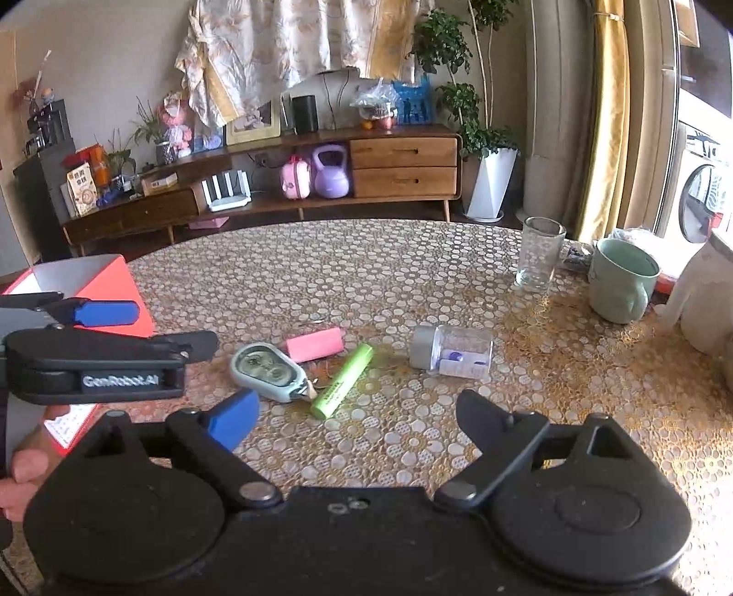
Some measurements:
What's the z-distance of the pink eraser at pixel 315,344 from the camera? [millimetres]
The distance between the lens and the pink eraser at pixel 315,344 is 308 millimetres.
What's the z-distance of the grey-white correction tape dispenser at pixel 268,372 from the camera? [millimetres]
The distance between the lens and the grey-white correction tape dispenser at pixel 268,372 is 294 millimetres.
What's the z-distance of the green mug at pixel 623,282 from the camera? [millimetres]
The distance between the lens and the green mug at pixel 623,282 is 277 millimetres.
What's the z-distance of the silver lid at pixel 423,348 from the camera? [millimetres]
The distance between the lens and the silver lid at pixel 423,348 is 274 millimetres.
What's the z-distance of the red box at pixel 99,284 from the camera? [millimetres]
The distance between the lens and the red box at pixel 99,284 is 279 millimetres.
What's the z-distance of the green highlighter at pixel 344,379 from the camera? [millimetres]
The distance between the lens and the green highlighter at pixel 344,379 is 276 millimetres.
